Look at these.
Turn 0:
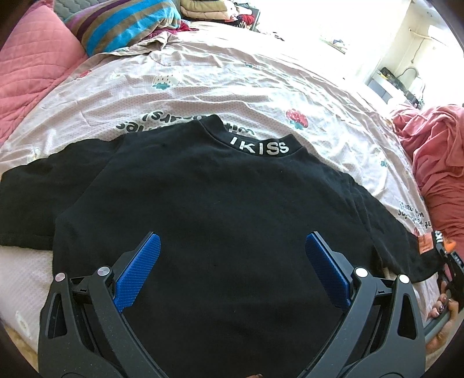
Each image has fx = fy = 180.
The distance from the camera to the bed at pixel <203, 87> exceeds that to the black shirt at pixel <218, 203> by 0.131 m.
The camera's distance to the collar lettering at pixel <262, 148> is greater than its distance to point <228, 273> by 0.098 m.
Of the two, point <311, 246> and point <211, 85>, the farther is point <211, 85>.
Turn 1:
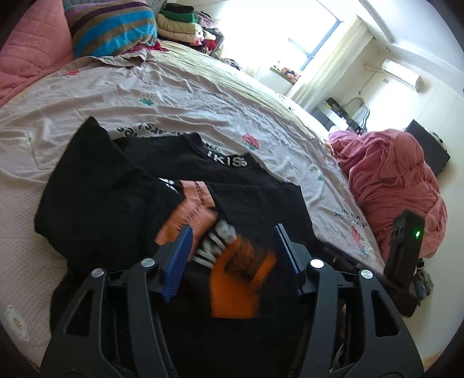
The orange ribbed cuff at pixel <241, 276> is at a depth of 0.168 m.
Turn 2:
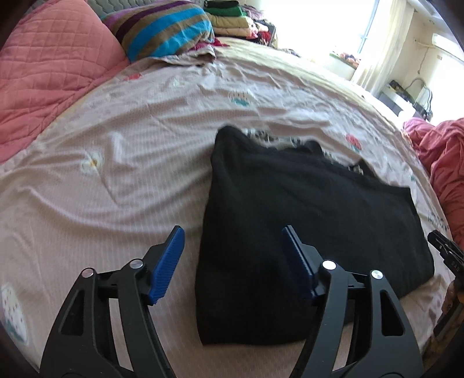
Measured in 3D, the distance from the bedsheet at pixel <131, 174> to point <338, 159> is 0.331 m.
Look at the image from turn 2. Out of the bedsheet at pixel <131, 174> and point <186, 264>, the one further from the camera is the bedsheet at pixel <131, 174>.
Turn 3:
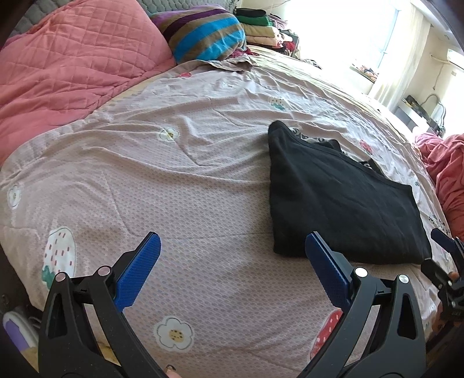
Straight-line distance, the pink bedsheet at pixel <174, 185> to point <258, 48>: 1.564 m.
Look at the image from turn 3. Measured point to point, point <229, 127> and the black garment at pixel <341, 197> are 0.219 m apart.
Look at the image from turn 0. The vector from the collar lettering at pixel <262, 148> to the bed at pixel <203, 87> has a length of 0.189 m.
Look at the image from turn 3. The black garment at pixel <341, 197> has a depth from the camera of 0.207 m.
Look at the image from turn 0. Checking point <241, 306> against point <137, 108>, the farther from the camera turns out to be point <137, 108>.
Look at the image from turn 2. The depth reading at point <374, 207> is 0.211 m.
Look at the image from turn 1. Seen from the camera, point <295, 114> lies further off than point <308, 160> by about 0.629 m.
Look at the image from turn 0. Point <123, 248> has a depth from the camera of 0.134 m.
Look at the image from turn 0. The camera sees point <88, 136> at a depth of 0.197 m.
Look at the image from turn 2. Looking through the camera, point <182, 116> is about 0.260 m away.
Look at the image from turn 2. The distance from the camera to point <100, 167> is 0.172 m.
